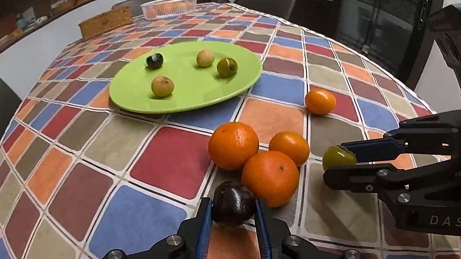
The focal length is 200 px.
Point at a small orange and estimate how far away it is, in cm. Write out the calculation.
Pixel: (234, 142)
Edge pixels: (215, 163), (250, 126)
Size in pixels = sqrt((250 - 215)^2 + (163 - 126)^2) = 51 px
Real size: about 4.0 cm
Distance from the camera = focal length * real size / size in pixels = 200 * 4.0 / 51 = 15.7 cm
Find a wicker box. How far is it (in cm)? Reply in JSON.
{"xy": [110, 20], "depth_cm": 60.1}
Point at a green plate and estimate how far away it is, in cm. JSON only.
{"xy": [198, 87], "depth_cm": 24.3}
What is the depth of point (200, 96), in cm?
21.5
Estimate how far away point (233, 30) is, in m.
0.445
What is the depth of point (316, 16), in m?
1.836
